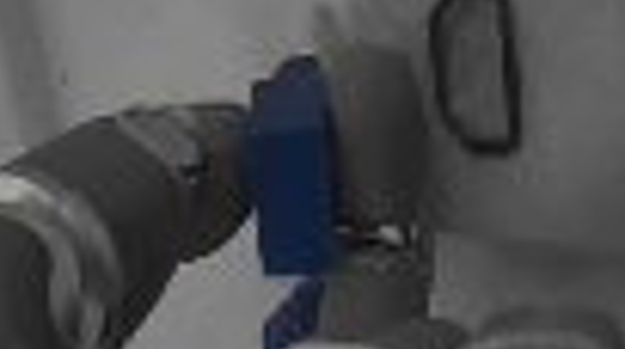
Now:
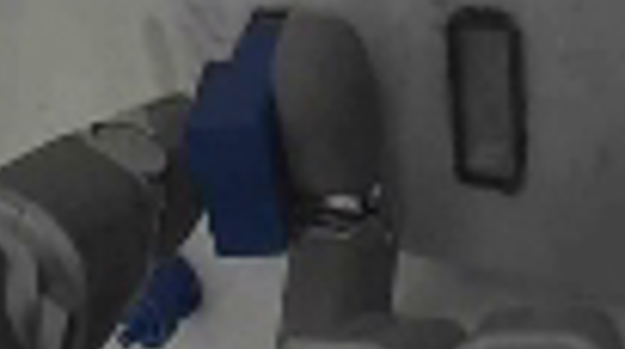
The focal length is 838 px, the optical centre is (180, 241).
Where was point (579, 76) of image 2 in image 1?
out of view
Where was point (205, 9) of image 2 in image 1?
out of view
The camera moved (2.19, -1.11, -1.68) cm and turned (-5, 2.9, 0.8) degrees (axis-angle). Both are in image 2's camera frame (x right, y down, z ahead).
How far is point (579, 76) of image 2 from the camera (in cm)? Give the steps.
Match in image 1: out of view, so can't triangulate
Depth: about 10.7 cm
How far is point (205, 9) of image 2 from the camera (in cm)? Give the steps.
Match in image 1: out of view, so can't triangulate
Depth: about 14.5 cm
